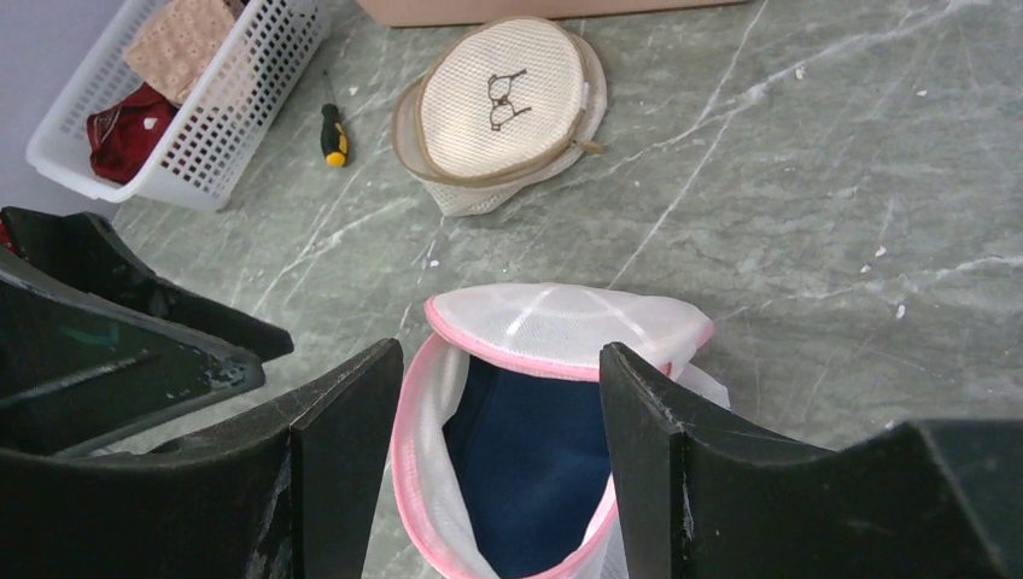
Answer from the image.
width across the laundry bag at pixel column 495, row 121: 18.3 cm
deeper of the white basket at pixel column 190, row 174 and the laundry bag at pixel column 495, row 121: the white basket
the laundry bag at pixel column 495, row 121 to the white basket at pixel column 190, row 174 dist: 32.5 cm
